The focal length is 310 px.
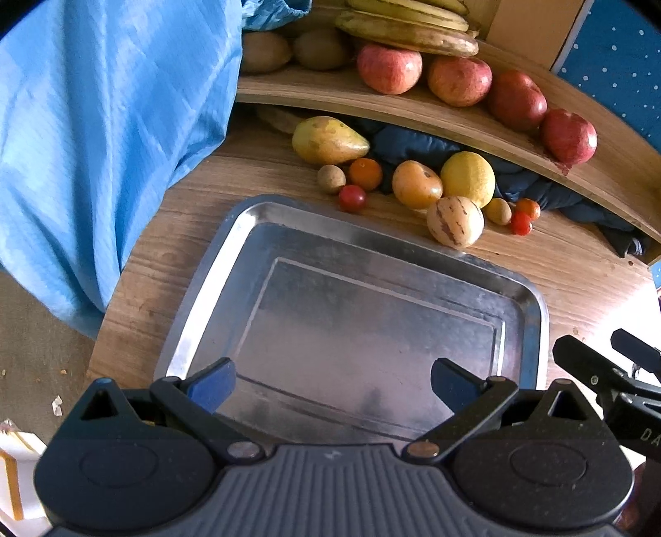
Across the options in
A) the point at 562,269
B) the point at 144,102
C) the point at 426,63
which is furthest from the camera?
the point at 562,269

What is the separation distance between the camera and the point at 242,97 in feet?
0.85

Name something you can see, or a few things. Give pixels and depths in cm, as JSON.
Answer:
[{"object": "orange fruit", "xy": [416, 184], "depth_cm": 26.0}, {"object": "striped pepino melon", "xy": [455, 221], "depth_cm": 23.8}, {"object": "blue garment", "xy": [103, 145], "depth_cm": 15.5}, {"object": "lemon", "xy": [468, 179], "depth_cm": 25.9}, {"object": "empty steel tray", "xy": [207, 281], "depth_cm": 23.0}, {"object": "curved wooden shelf", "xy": [413, 112], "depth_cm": 25.7}]

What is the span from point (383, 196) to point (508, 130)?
6.57 inches

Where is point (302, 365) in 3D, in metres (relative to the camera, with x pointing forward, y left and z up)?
(0.225, 0.024, -0.061)

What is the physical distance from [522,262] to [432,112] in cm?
18.2

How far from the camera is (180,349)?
0.21 m

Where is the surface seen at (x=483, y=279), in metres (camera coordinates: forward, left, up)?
(0.258, -0.139, 0.005)

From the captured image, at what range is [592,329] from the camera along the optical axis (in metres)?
0.25

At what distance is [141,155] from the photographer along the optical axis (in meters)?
0.21

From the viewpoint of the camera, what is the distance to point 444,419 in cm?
21.5

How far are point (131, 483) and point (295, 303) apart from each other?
0.20m

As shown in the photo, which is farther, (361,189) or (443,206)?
(361,189)

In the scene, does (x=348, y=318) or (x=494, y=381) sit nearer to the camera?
(x=494, y=381)

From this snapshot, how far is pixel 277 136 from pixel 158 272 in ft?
0.66

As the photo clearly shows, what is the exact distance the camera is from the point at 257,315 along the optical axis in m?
0.24

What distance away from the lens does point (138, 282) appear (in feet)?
0.78

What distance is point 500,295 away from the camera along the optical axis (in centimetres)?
26.0
